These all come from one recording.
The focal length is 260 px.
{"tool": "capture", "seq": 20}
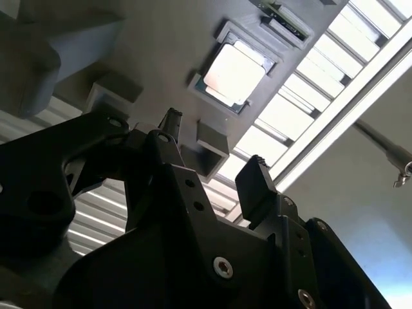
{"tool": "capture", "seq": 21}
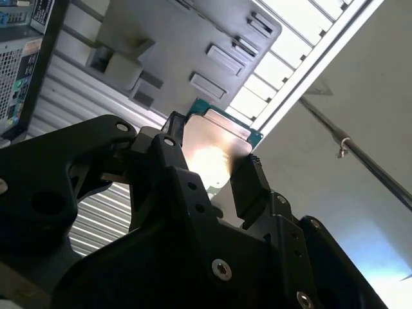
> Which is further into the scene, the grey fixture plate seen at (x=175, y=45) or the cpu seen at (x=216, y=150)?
The grey fixture plate
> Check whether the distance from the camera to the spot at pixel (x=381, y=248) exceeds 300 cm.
No
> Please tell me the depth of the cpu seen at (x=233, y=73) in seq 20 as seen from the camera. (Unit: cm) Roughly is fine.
21 cm
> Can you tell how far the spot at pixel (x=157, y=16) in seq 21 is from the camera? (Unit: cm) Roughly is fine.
35 cm
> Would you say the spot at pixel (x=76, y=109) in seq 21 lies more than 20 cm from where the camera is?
Yes
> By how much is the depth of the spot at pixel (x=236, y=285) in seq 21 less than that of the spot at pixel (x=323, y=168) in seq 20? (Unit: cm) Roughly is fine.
124 cm
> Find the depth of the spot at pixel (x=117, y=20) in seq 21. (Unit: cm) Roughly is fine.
35 cm
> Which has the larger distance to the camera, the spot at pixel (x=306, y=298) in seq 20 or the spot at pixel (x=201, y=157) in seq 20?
The spot at pixel (x=201, y=157) in seq 20
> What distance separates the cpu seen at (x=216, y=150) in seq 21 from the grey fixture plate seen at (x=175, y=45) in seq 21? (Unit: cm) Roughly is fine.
27 cm
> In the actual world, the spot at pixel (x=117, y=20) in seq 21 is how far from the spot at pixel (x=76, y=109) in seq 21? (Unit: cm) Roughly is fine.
16 cm
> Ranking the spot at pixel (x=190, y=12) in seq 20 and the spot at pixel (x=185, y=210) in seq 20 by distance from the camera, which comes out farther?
The spot at pixel (x=190, y=12) in seq 20
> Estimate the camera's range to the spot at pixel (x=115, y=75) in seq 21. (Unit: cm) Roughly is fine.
25 cm
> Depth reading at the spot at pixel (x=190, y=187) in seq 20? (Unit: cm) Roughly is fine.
8 cm
